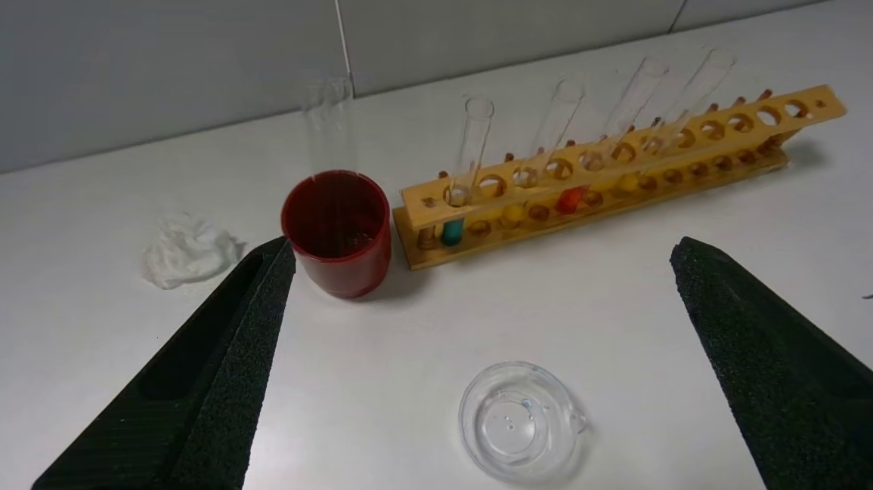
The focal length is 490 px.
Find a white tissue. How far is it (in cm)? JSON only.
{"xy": [194, 251], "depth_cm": 43.9}
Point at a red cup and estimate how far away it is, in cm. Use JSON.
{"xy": [335, 212], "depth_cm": 42.1}
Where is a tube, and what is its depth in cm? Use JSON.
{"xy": [459, 186], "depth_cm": 38.9}
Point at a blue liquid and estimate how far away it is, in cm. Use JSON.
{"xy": [450, 238], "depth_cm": 44.1}
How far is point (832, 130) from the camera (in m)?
0.545
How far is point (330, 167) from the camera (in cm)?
50.1
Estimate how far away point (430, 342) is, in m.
0.425
